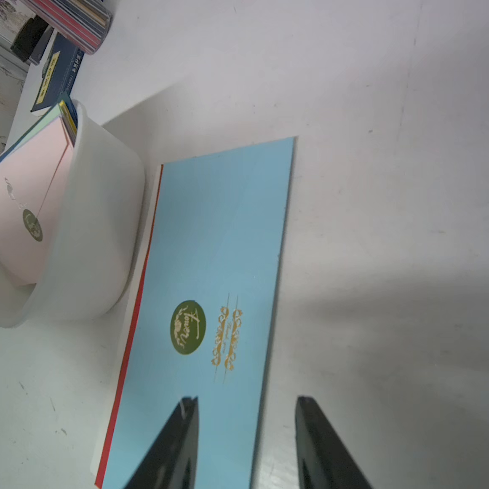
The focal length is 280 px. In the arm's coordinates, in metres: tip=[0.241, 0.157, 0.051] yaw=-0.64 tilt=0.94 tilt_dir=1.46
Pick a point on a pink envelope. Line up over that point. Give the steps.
Pink envelope: at (14, 199)
Going straight down, the gripper lands at: (300, 395)
Offset right in the picture ≈ -0.250 m
Offset up in the picture ≈ 0.142 m
Picture right, in the arm's axes = (cos(yaw), sin(yaw)) = (cos(-0.64), sin(-0.64)) = (0.802, -0.597)
Picture up, in the arm's axes = (-sin(yaw), cos(yaw)) = (0.597, 0.802)
Move = offset right × picture right + offset up × picture up = -0.250 × (0.802, -0.597) + 0.142 × (0.597, 0.802) = (-0.116, 0.263) m
New position = tip + move = (0.241, 0.157) + (-0.116, 0.263) = (0.125, 0.420) m
Distance to move = √((-0.116)² + 0.263²) = 0.287 m
Already lined up (within 0.02 m)? 0.287 ≥ 0.02, so no
